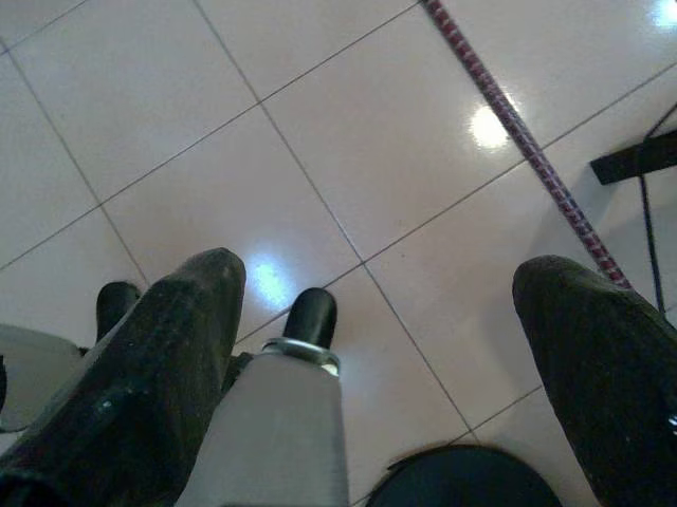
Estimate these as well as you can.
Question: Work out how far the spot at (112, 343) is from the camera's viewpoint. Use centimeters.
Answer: 6.1 centimeters

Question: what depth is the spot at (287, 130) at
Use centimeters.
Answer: 64.6 centimeters

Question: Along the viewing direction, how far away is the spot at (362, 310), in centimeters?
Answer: 63.8 centimeters

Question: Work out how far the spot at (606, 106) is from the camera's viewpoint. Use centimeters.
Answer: 62.6 centimeters

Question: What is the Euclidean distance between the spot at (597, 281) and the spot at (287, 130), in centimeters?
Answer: 61.0 centimeters

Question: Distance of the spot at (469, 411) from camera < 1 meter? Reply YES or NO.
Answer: YES

